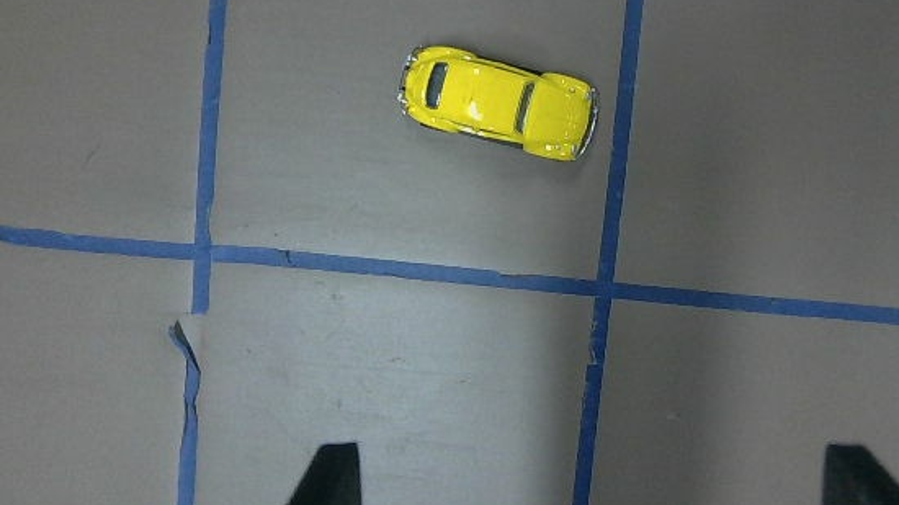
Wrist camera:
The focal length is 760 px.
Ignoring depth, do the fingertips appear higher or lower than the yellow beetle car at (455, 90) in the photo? Lower.
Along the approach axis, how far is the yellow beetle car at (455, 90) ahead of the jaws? 26.9 cm.
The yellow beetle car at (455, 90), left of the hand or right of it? Left.
